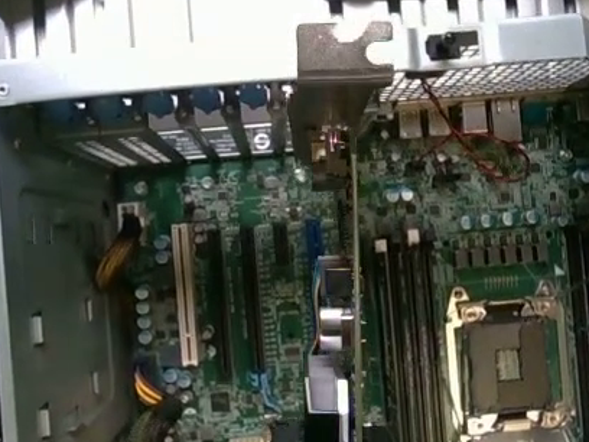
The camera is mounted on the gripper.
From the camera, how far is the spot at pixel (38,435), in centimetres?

Estimated at 22.4 centimetres.

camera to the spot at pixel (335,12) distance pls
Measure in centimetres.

Around 38.9 centimetres.

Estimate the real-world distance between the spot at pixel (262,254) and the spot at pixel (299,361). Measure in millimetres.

The distance is about 71 millimetres.

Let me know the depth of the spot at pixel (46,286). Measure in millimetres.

Close to 246 millimetres.

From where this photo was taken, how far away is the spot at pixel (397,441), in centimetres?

About 35.0 centimetres.

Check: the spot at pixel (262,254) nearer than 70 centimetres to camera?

yes

